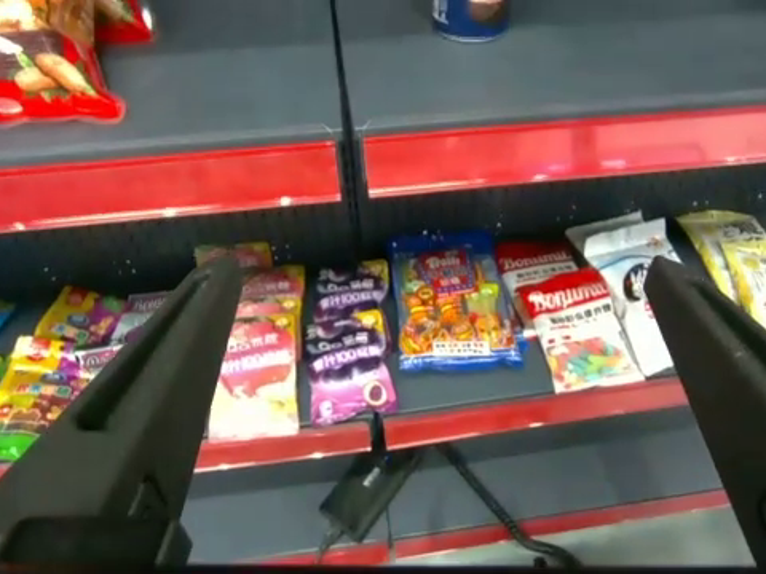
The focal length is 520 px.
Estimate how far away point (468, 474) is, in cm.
99.3
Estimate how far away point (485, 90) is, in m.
0.371
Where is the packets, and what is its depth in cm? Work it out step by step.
Pixel: (447, 303)
Edges: (397, 305), (502, 296)
Apparent size = sqrt((502 - 397)^2 + (305 - 296)^2) = 105 px
True size ≈ 14.8 cm
Distance = focal length * true size / apparent size = 520 * 14.8 / 105 = 73.3 cm
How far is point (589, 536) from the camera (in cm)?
102.6
